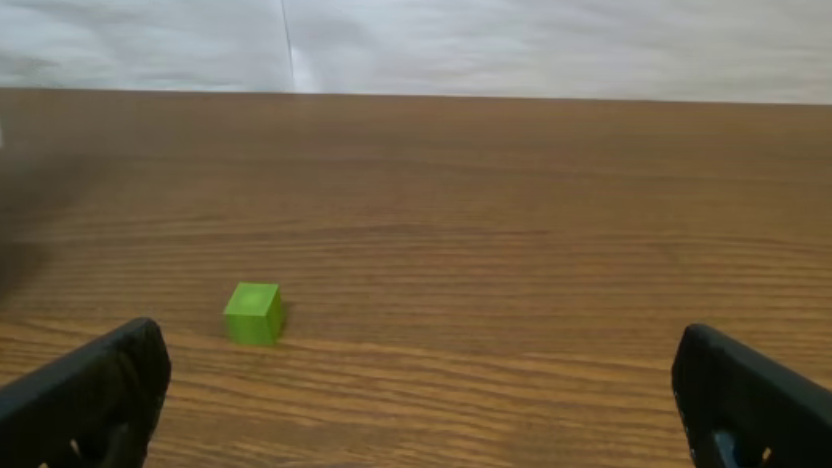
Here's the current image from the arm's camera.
will need to grip the green cube, how wide is it
No need to be exact.
In reality, the green cube is 35 mm wide.
